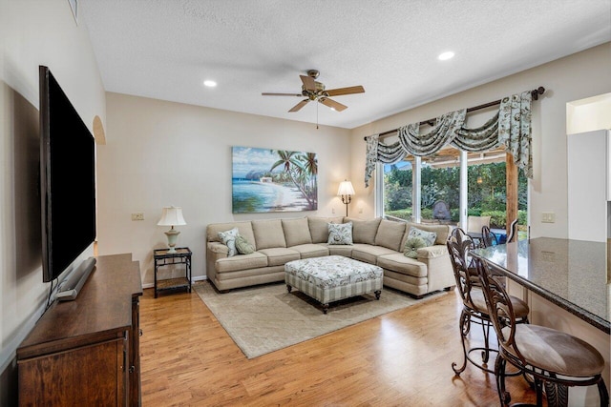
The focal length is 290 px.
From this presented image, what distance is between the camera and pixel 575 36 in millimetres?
2691

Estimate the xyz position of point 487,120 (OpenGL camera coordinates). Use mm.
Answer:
(2411, 1101, -3836)

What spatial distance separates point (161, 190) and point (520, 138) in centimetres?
485

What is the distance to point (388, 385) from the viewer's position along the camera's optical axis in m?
2.06

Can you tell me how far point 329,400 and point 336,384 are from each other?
0.17 meters

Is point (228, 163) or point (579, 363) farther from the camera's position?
point (228, 163)

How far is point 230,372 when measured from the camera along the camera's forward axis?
7.30ft

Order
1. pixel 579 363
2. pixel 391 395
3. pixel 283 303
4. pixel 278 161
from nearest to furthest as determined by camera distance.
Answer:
pixel 579 363
pixel 391 395
pixel 283 303
pixel 278 161

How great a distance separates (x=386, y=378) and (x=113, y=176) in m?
4.16

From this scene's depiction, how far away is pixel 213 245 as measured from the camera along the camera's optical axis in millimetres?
4270

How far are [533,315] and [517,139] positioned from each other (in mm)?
2266

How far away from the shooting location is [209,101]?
4.44 meters

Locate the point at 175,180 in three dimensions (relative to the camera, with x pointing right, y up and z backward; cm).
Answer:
(-202, 36, -450)

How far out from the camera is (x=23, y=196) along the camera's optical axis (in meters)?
1.15

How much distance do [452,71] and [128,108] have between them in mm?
4357

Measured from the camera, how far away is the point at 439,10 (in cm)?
227

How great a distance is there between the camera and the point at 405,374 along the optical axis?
2189 mm

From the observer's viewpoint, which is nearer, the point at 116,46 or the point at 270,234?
the point at 116,46

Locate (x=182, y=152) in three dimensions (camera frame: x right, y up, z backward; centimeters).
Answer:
(-193, 80, -455)

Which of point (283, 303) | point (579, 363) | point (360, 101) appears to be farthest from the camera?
point (360, 101)

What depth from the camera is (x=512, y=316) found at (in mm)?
1362

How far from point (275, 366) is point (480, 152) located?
387 cm
